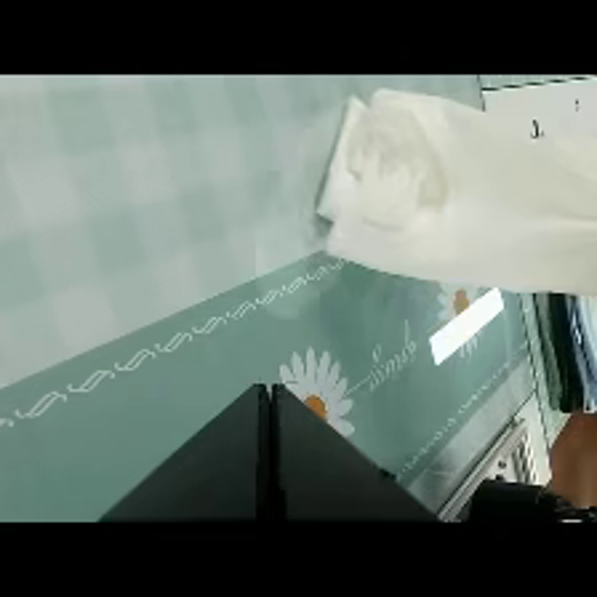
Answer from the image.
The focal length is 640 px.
(1) From where the camera stands, is pixel 198,246 or pixel 102,483 closer?
Solution: pixel 102,483
(2) Need depth of pixel 241,201 from the camera. (in inches) Number only.
Solution: 19.6
(3) distance camera pixel 17,262
(in inches) Number only.
Solution: 14.2
(4) Need depth of pixel 337,267 from the camera. (in inches) Number only.
Solution: 23.1
(5) Estimate the distance from the camera to pixel 121,411. (in inches) Number only.
Solution: 15.9
(6) Checking: how far is pixel 107,161 from my camera right now in inches? Number only.
Solution: 16.1
